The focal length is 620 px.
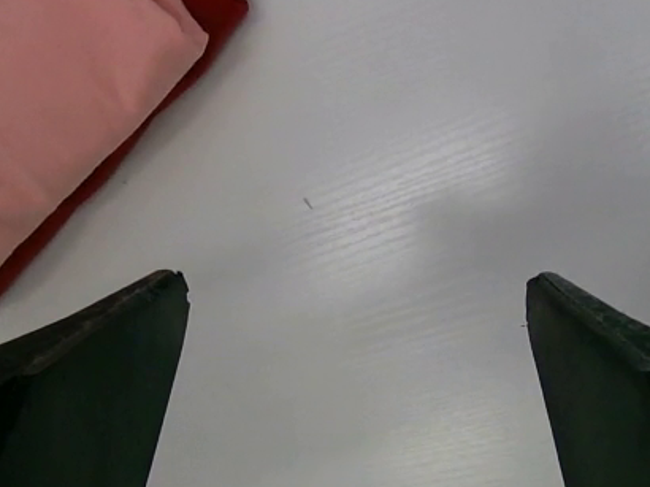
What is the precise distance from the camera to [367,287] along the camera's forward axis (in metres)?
0.315

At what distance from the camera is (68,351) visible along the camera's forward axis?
0.100 m

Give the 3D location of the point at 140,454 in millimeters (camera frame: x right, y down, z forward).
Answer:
(-36, 42, 128)

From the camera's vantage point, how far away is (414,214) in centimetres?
30.3

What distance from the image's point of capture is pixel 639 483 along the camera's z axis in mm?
85

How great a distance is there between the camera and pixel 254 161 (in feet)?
1.072

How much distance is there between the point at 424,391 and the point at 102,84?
0.213m

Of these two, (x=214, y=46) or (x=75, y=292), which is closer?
(x=214, y=46)

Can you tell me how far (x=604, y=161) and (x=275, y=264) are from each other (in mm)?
171

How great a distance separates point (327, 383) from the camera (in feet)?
1.072

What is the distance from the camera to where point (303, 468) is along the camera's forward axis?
33.6 centimetres

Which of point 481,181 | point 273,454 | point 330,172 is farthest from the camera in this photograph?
point 273,454

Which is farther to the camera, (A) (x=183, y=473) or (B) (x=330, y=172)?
(A) (x=183, y=473)

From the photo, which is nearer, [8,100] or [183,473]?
[8,100]

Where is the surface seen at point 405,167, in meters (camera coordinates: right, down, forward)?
(0.040, -0.037, 0.302)

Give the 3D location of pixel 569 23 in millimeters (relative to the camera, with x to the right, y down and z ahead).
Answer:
(112, -101, 271)

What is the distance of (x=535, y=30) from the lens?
10.86 inches

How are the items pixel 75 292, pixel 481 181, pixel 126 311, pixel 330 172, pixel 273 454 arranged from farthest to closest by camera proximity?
pixel 75 292 → pixel 273 454 → pixel 330 172 → pixel 481 181 → pixel 126 311

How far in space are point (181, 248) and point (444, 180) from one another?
14.8 centimetres

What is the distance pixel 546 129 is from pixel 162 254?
0.696ft

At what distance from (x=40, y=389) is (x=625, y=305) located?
25.7 cm

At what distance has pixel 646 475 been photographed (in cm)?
8.2

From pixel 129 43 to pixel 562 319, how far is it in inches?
9.39
